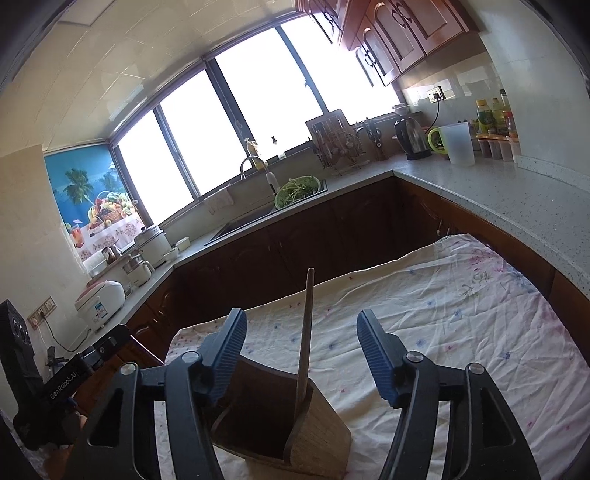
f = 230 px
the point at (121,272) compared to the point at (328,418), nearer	The point at (328,418)
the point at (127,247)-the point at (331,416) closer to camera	The point at (331,416)
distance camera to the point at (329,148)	51.9 in
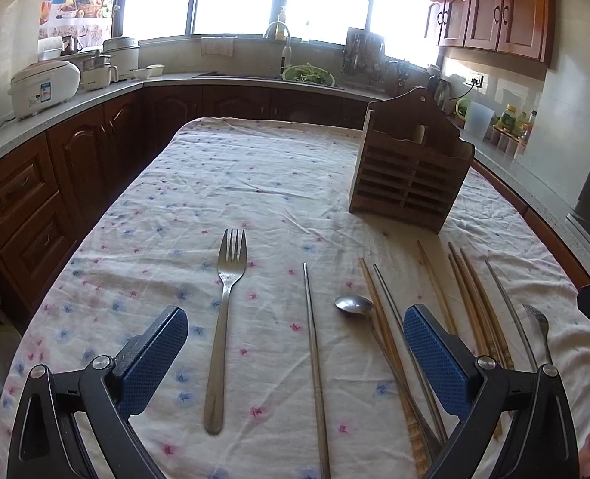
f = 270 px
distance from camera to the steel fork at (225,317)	8.0 in
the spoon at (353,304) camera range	8.9 in
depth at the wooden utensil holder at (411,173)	12.0 in
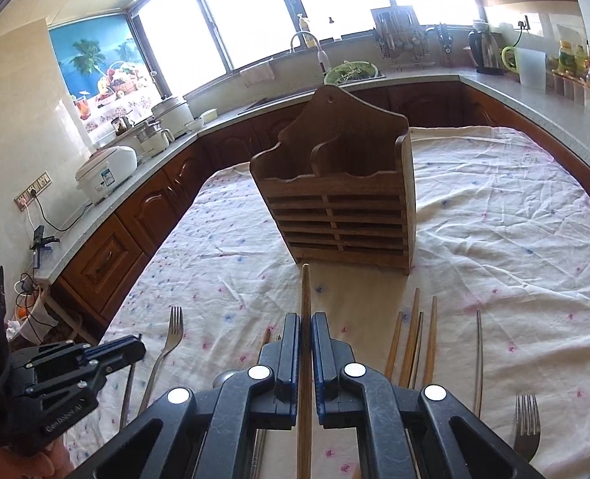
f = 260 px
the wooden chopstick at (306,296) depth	5.5 in
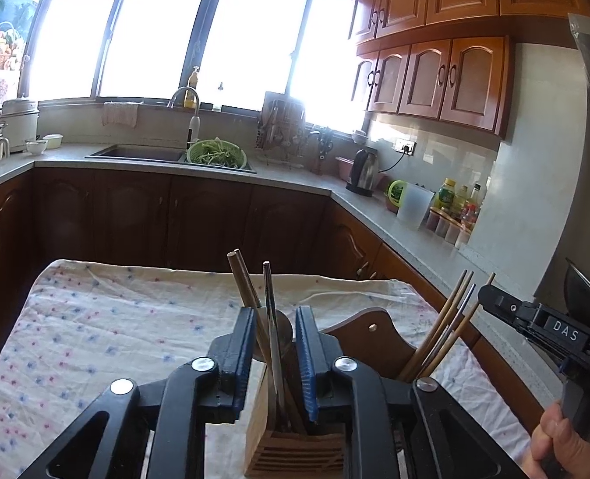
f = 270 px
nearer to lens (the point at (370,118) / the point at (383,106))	The point at (383,106)
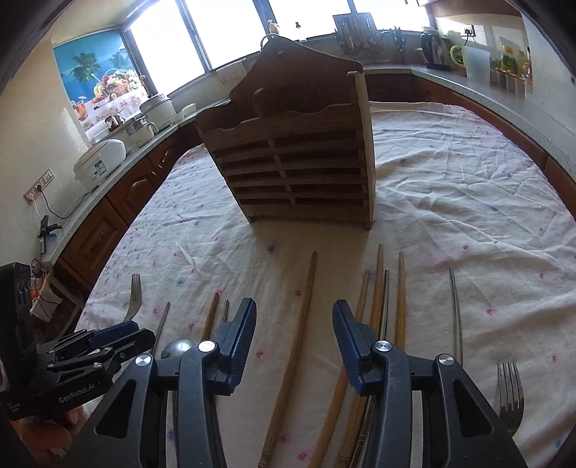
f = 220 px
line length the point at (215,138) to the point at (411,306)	8.5 in
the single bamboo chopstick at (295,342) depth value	5.8 in
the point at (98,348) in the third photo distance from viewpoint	6.0 in
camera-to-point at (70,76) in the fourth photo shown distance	43.5 in
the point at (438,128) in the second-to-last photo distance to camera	45.6 in
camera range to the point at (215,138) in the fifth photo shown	7.0 in
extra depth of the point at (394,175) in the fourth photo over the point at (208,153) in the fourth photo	13.1 in
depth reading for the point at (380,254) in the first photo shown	47.1 in
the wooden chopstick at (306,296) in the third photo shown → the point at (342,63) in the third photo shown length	67.8 in
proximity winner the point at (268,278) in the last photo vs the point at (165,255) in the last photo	The point at (268,278) in the last photo
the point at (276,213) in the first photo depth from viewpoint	46.6 in
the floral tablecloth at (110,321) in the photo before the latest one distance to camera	12.2 in
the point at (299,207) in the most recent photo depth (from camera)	8.5 in
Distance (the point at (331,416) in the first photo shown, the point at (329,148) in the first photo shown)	55.9 in
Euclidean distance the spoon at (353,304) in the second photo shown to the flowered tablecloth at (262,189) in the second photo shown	8.5 in
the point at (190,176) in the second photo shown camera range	14.8 in
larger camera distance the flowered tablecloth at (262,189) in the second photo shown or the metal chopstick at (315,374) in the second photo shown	The flowered tablecloth
